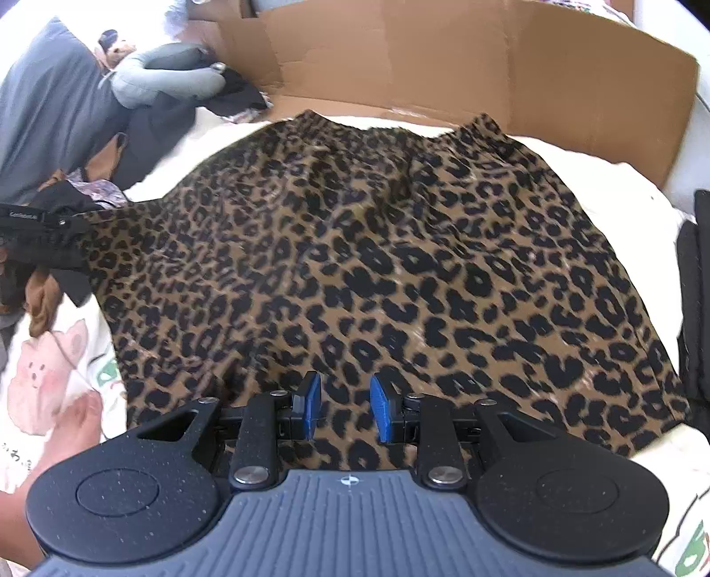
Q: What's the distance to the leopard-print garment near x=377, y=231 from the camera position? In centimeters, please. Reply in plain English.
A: Along the camera's viewing axis, the leopard-print garment near x=377, y=231 is 28.3 centimeters out.
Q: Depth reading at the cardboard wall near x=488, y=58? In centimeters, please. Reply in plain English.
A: The depth of the cardboard wall near x=488, y=58 is 30.7 centimeters.
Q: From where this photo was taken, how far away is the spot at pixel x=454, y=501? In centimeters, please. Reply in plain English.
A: Measured from the camera, the spot at pixel x=454, y=501 is 5.0 centimeters away.
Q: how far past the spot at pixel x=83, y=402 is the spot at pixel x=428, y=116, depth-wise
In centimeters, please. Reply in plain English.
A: The extra depth of the spot at pixel x=428, y=116 over the spot at pixel x=83, y=402 is 19.2 centimeters.
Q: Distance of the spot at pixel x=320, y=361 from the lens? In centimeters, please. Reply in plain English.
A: In camera coordinates, the spot at pixel x=320, y=361 has a depth of 22.2 centimeters.
